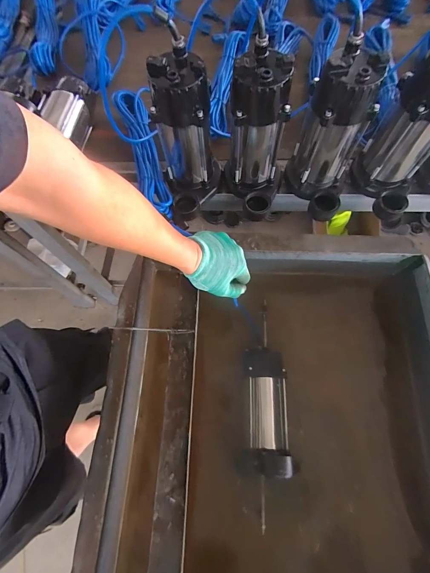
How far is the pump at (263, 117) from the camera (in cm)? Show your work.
Edges: (266, 36), (251, 219)
Real size ≈ 32.9 cm
Apparent size = sqrt((266 - 251)^2 + (219 - 36)^2) = 184 px
Focal length ≈ 270 px
Depth = focal length * real size / apparent size = 270 * 32.9 / 184 = 48.3 cm
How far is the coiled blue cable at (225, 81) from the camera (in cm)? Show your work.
Edges: (235, 30), (215, 136)
Real size ≈ 26.9 cm
Apparent size = sqrt((235 - 215)^2 + (136 - 30)^2) = 108 px
Depth = focal length * real size / apparent size = 270 * 26.9 / 108 = 67.2 cm
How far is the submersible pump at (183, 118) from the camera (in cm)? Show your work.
Edges: (163, 11), (192, 218)
Real size ≈ 38.3 cm
Apparent size = sqrt((192 - 163)^2 + (218 - 11)^2) = 209 px
Depth = focal length * real size / apparent size = 270 * 38.3 / 209 = 49.5 cm
